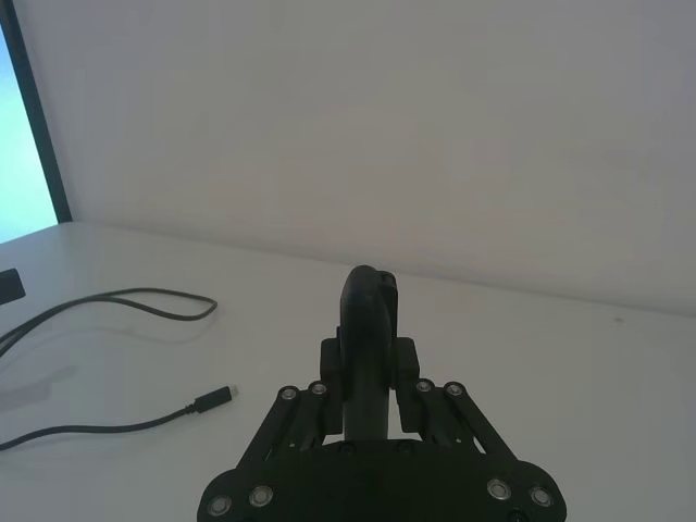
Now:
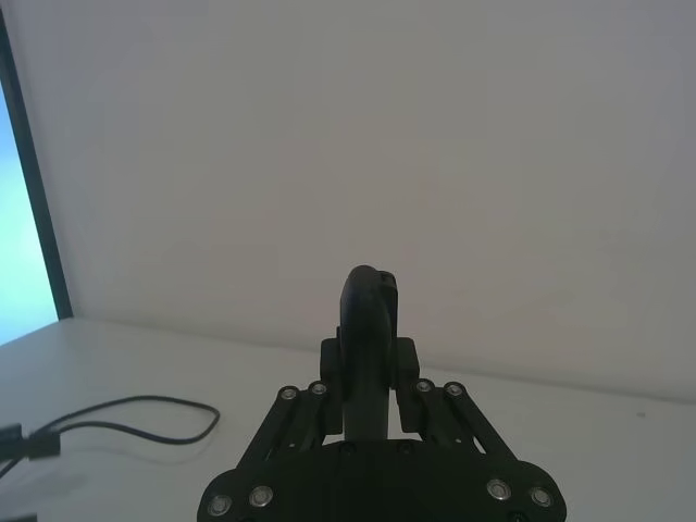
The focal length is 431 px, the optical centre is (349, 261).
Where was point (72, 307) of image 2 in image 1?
[71, 212]
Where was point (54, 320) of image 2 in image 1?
[54, 223]
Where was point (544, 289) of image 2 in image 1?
[538, 198]
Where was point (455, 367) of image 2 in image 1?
[445, 274]
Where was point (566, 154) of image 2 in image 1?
[573, 55]
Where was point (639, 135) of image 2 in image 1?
[652, 33]
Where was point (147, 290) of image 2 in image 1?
[145, 195]
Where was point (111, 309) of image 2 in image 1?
[110, 214]
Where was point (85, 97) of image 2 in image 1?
out of view
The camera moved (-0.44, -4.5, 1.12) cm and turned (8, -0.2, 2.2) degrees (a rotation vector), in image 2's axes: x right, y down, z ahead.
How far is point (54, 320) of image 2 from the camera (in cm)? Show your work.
Match in image 1: (54, 223)
Lens distortion: small
Corrected for the turn = (54, 223) rotated by (-8, 0.2, -2.2) degrees = (56, 295)
Shift in y = 295 − 320 = -25 px
Pixels from centre = 295 − 261 = 34 px
Depth = (focal length × move down − pixels from centre × move ahead) / shift = (431 × (-4.5) − 34 × 1.12) / (-25) = (-1939.5 − 38.08) / (-25) = -1977.58 / (-25) = 79.1 cm
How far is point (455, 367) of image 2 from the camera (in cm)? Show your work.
Match in image 1: (445, 274)
Lens distortion: small
Corrected for the turn = (445, 274) rotated by (-8, 0.2, -2.2) degrees = (449, 331)
Shift in y = 331 − 367 = -36 px
Pixels from centre = 331 − 261 = 70 px
Depth = (focal length × move down − pixels from centre × move ahead) / shift = (431 × (-4.5) − 70 × 1.12) / (-36) = (-1939.5 − 78.4) / (-36) = -2017.9 / (-36) = 56.1 cm
